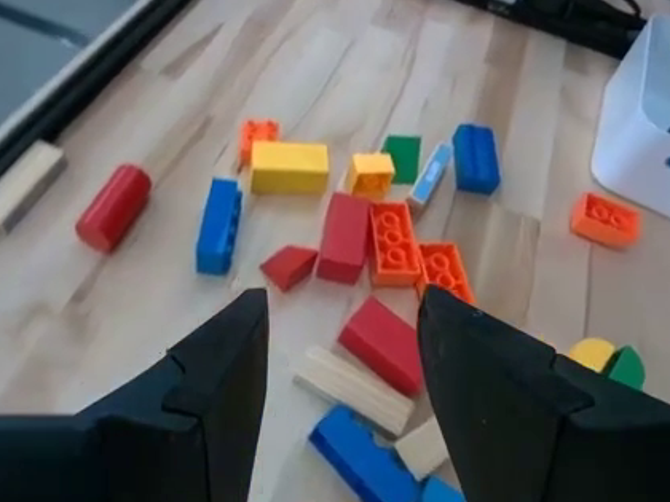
In image terms, is the red block located at <378, 337> left of the end effector?
no
The red block located at <378, 337>: how far in front of the fingers, along the direction the hand points?
roughly 7.7 inches
Does aligning the hand with the orange brick located at <396, 254> involve moving right?
yes
If the end effector travels 4 inches straight along where it's pointed, does it stop short of the blue brick located at <219, 225>?
yes
What is the lateral distance, with direction, from the gripper tips to the blue brick located at <219, 225>?
left 2.5 inches
State whether the wooden block located at <7, 201> appears left or right of the gripper.
left
